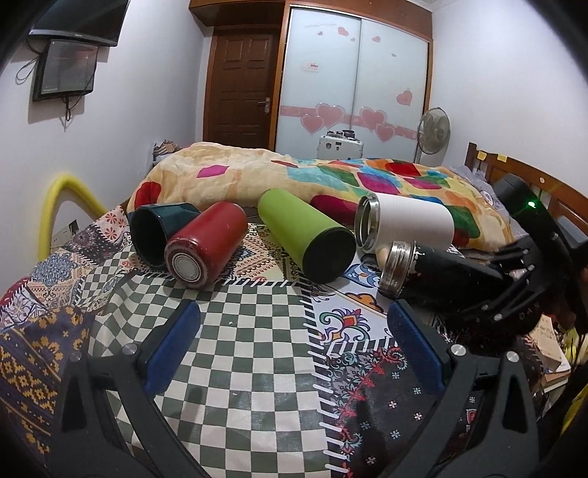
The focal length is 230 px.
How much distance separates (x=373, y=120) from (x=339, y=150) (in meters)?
0.633

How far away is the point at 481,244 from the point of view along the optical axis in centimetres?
65.8

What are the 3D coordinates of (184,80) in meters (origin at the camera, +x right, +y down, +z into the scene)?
(-1.173, -1.668, 1.773)

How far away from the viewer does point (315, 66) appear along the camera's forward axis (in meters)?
1.657

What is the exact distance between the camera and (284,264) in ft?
0.876

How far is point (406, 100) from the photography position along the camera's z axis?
1761 millimetres

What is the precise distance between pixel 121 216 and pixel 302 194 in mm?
547

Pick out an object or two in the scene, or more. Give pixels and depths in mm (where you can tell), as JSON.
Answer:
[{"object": "patterned bedspread", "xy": [257, 331], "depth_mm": 172}, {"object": "dark teal cup", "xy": [154, 232], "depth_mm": 238}, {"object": "yellow tube", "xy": [47, 208]}, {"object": "red flask", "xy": [206, 246], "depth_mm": 192}, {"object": "rolled colourful blanket", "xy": [331, 177], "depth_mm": 665}, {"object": "green cup", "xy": [305, 235], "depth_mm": 221}]

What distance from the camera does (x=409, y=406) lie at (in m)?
0.109

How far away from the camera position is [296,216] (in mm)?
253

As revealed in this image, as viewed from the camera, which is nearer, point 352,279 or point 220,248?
point 220,248

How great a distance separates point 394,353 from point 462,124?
203.8 cm

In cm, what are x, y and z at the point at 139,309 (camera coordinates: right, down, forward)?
(-14.7, 6.9, 16.9)

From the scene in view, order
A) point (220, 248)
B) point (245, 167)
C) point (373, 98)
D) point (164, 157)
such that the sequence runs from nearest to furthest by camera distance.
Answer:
point (220, 248)
point (245, 167)
point (164, 157)
point (373, 98)

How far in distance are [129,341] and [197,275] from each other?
0.297 feet

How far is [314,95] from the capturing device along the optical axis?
1801mm

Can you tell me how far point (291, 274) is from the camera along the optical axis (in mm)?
249

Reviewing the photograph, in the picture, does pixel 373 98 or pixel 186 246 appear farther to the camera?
pixel 373 98
